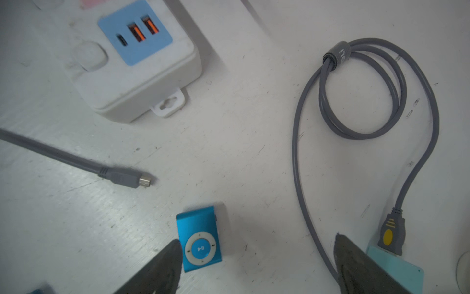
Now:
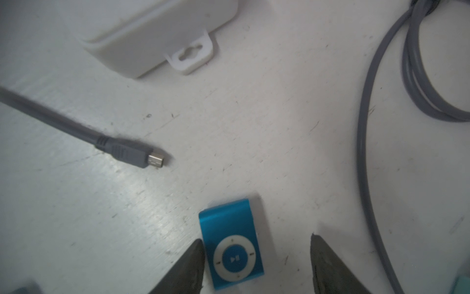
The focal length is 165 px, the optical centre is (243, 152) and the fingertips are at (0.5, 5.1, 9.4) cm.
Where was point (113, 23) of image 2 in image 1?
[116, 96]
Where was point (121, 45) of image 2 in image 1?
[119, 107]
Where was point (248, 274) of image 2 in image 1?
[210, 260]
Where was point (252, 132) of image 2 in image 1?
[217, 156]
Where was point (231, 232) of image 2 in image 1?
[199, 229]
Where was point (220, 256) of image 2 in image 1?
[190, 247]
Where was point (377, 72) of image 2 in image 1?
[302, 109]
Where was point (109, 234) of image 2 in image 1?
[109, 240]
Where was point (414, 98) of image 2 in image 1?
[329, 125]
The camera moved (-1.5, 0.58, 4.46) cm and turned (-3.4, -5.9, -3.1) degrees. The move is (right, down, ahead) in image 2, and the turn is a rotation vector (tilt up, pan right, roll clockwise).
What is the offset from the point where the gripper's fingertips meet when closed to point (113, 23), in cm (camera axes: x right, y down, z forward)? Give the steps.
Same point in image 1: (116, 96)
Lens distortion: small
Without the rotation = (116, 96) rotated by (3.4, 5.9, 3.1) degrees = (142, 83)
Shift in y = 83 − 23 = 60 px
Pixels from centre = 83 − 152 = -69 px
Depth = (focal length × move down − pixels from centre × move ahead) / shift = (165 × 0.58 − (-69) × 4.46) / 60 = (95.7 − (-307.74)) / 60 = 403.44 / 60 = 6.7 cm
Right of the camera ≈ -5.4 cm
Down from the camera ≈ -4.9 cm
From the fingertips = (right, down, depth) − fingertips = (-5.4, -4.9, 6.7) − (0.5, 5.1, 9.4) = (-5.9, -10.0, -2.7) cm
Is that point where the fingertips would close? no
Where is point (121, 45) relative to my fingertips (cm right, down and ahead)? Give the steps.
Same point in image 1: (119, 107)
Lens distortion: small
Without the rotation = (119, 107) rotated by (3.4, 5.9, 3.1) degrees = (144, 94)
Shift in y = 94 − 45 = 49 px
Pixels from centre = 94 − 152 = -58 px
Depth = (focal length × move down − pixels from centre × move ahead) / shift = (165 × 0.58 − (-58) × 4.46) / 49 = (95.7 − (-258.68)) / 49 = 354.38 / 49 = 7.2 cm
Right of the camera ≈ -5.4 cm
Down from the camera ≈ -4.4 cm
From the fingertips = (right, down, depth) − fingertips = (-5.4, -4.4, 7.2) − (0.5, 5.1, 9.4) = (-5.9, -9.5, -2.2) cm
Is that point where the fingertips would close? no
